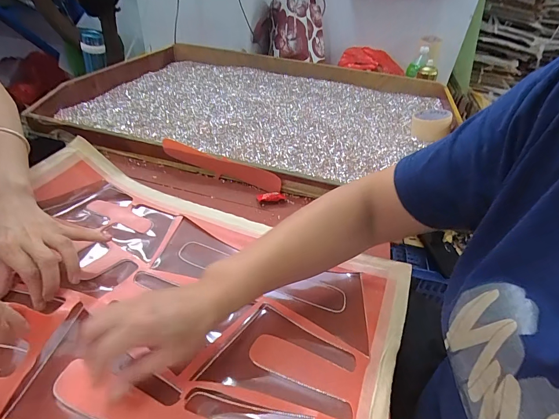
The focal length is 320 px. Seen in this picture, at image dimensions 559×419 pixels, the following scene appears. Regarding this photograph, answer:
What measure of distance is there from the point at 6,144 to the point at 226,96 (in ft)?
1.86

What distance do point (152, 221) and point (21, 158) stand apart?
19.7 centimetres

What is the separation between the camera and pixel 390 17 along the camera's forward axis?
1.15m

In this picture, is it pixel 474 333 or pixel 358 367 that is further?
pixel 358 367

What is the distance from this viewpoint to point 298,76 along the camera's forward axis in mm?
1008

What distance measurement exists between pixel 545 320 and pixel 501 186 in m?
0.10

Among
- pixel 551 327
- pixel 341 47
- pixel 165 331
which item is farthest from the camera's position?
pixel 341 47

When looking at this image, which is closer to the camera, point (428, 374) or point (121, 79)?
point (428, 374)

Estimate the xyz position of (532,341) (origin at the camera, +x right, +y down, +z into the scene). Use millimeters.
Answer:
(160, 84, 205)

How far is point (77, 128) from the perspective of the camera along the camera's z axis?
64.6 centimetres

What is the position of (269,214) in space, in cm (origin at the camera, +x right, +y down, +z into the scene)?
(-1.7, 0.8, 54.0)

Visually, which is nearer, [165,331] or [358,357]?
[165,331]

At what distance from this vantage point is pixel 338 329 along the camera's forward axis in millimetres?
382

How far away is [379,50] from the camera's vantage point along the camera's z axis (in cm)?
125.4

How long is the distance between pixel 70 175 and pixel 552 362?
607 millimetres

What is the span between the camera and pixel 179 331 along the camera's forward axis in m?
0.28

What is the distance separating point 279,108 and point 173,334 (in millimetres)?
697

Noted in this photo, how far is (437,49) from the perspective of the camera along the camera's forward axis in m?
1.22

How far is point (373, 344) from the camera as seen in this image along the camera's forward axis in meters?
0.36

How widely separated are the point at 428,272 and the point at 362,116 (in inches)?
17.66

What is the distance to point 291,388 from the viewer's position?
1.068ft

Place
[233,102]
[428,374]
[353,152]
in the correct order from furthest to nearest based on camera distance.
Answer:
[233,102] → [353,152] → [428,374]

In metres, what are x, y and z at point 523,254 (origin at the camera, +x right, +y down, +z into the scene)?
(0.180, 0.033, 0.238)
